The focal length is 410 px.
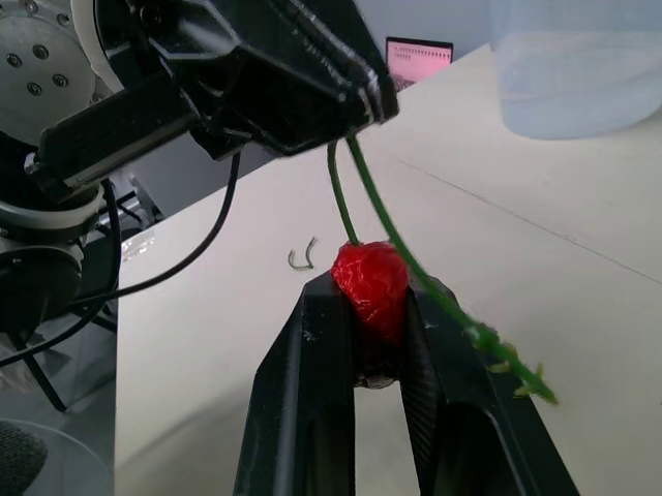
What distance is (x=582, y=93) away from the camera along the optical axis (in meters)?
0.391

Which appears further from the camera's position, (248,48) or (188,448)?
(188,448)

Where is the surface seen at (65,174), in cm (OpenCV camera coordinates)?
(-7.1, -2.0, 10.8)

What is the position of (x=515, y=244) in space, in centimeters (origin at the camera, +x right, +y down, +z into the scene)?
(14.9, -0.4, 32.7)

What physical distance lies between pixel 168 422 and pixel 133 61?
29.1 centimetres

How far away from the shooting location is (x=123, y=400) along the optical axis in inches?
14.22

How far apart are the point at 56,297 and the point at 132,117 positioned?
0.588ft

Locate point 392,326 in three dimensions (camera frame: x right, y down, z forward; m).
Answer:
(0.011, 0.014, 0.074)

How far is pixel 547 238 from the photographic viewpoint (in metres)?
0.319

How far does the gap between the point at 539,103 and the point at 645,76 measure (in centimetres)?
9.0

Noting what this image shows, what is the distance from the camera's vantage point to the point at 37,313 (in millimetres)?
233

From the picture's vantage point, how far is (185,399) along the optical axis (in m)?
0.332

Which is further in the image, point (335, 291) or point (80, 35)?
point (80, 35)

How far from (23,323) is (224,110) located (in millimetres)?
213

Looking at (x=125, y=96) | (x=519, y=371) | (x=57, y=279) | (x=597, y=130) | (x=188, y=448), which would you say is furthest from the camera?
(x=597, y=130)

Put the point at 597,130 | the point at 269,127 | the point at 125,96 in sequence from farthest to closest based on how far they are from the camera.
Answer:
the point at 597,130 → the point at 125,96 → the point at 269,127

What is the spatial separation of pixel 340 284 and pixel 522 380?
3.4 cm

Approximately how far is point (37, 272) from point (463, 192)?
0.357 meters

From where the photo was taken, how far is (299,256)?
42.6 cm

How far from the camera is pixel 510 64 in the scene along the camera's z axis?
422 mm

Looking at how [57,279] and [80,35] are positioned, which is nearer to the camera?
[80,35]

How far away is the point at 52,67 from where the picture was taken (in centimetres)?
15.9

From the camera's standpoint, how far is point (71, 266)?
9.30 inches
